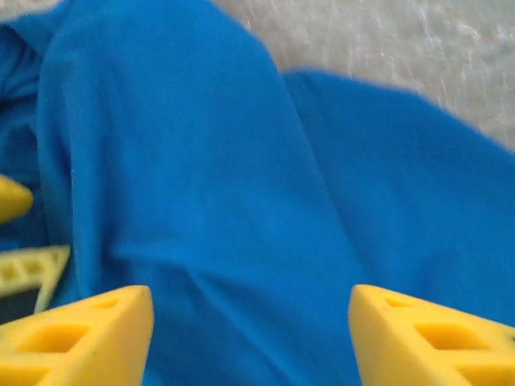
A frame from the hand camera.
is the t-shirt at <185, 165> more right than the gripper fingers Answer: no
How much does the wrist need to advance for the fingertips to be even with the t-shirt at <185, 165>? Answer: It's 0.106 m.
